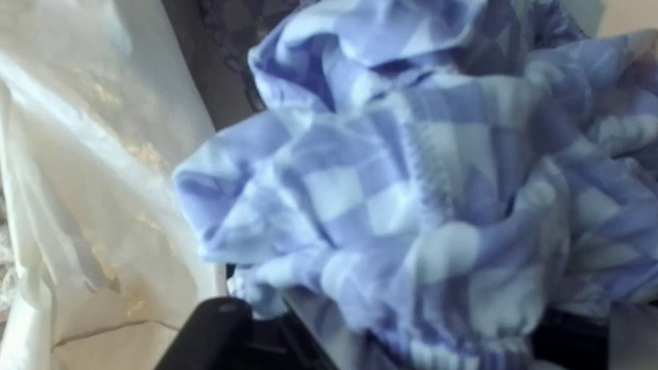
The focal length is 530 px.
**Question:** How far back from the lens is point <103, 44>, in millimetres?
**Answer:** Around 162 millimetres.

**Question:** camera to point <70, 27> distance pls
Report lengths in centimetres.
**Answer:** It's about 16 centimetres away.

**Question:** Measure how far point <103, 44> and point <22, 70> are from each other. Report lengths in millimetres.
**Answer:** Somewhere around 24 millimetres.

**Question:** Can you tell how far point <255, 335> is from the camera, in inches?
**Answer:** It's roughly 4 inches from the lens.

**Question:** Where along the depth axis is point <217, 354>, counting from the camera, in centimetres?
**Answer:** About 10 centimetres from the camera.

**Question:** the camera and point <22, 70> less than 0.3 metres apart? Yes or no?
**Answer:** yes

